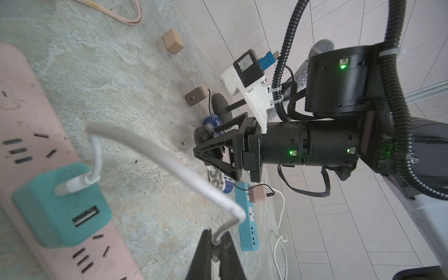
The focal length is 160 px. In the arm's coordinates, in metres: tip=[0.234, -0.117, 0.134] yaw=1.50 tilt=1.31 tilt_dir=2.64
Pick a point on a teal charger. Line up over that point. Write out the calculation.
Teal charger: at (55, 213)
Going straight down, the gripper lands at: (110, 246)
Offset right in the picture ≈ -0.063 m
Offset up in the picture ≈ 0.009 m
Picture right, in the arm's axes = (cos(yaw), sin(yaw)) = (cos(1.50), sin(1.50)) = (0.071, 0.997)
Picture up, in the arm's axes = (-sin(yaw), cos(yaw)) = (-0.997, 0.071)
Move = offset right · picture right + offset up · picture up = -0.063 · (0.071, 0.997) + 0.009 · (-0.997, 0.071) = (-0.013, -0.062) m
New position = tip + move = (0.234, -0.117) + (-0.013, -0.062) = (0.221, -0.179) m
Length of the move = √((-0.013)² + (-0.062)²) = 0.063 m
Lined up before moving (within 0.02 m)? 0.063 ≥ 0.02, so no
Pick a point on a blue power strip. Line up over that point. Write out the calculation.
Blue power strip: at (247, 233)
Going straight down, the gripper lands at: (110, 246)
Offset right in the picture ≈ 0.302 m
Offset up in the picture ≈ 0.043 m
Picture right, in the arm's axes = (cos(yaw), sin(yaw)) = (cos(1.50), sin(1.50)) = (0.071, 0.997)
Picture up, in the arm's axes = (-sin(yaw), cos(yaw)) = (-0.997, 0.071)
Move = offset right · picture right + offset up · picture up = 0.302 · (0.071, 0.997) + 0.043 · (-0.997, 0.071) = (-0.021, 0.304) m
New position = tip + move = (0.234, -0.117) + (-0.021, 0.304) = (0.213, 0.187) m
Length of the move = √((-0.021)² + 0.304²) = 0.305 m
Lined up before moving (within 0.02 m)? 0.305 ≥ 0.02, so no
